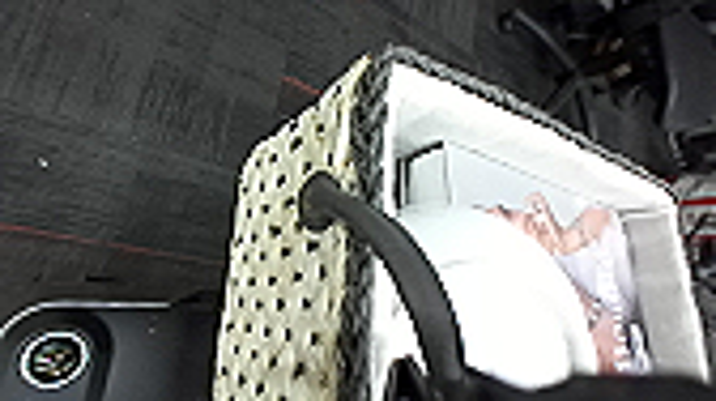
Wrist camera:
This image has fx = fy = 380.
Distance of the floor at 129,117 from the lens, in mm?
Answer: 695 mm.
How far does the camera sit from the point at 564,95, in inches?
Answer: 53.3 in.
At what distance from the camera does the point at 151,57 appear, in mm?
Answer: 727 mm.
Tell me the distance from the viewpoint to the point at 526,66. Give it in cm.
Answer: 148.3 cm.
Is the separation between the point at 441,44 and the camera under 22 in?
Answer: No.
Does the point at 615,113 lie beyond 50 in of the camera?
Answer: Yes.
